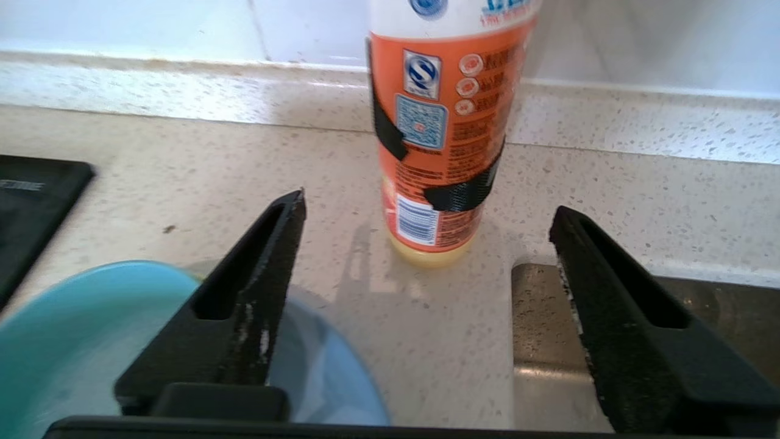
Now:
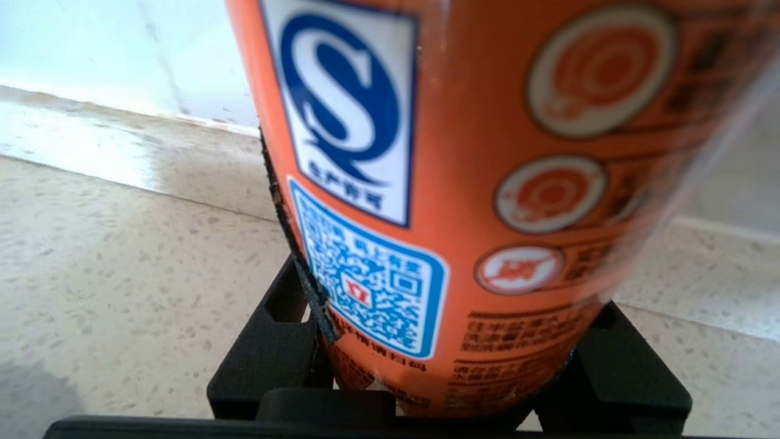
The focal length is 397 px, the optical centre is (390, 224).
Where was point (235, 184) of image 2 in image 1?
[310, 107]
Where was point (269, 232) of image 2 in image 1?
[336, 137]
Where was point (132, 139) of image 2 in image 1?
[234, 83]
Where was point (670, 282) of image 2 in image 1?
[599, 132]
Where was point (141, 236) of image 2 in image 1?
[250, 152]
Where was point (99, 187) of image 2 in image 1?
[204, 125]
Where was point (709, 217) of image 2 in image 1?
[619, 87]
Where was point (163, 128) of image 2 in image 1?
[255, 72]
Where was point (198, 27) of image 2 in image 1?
out of view
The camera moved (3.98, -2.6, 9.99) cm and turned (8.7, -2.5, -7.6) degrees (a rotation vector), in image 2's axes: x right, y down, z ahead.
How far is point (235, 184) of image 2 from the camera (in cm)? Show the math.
In image 1: (310, 107)
Lens distortion: small
Without the rotation = (310, 107) rotated by (-8.7, 2.5, 7.6) degrees = (342, 163)
Disparity in x = 342 - 235 = 107 px
Pixels from centre = 342 - 390 = -48 px
Depth = (focal length * move right - pixels from centre * move ahead) / disparity = (397 * 3.98 - (-48) * 9.99) / 107 = (1580.06 - (-479.52)) / 107 = 2059.58 / 107 = 19.2 cm
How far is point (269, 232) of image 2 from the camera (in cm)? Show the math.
In image 1: (336, 137)
Lens distortion: small
Without the rotation = (336, 137) rotated by (-8.7, 2.5, 7.6) degrees = (362, 194)
Disparity in x = 362 - 269 = 93 px
Pixels from centre = 362 - 390 = -28 px
Depth = (focal length * move right - pixels from centre * move ahead) / disparity = (397 * 3.98 - (-28) * 9.99) / 93 = (1580.06 - (-279.72)) / 93 = 1859.78 / 93 = 20.0 cm
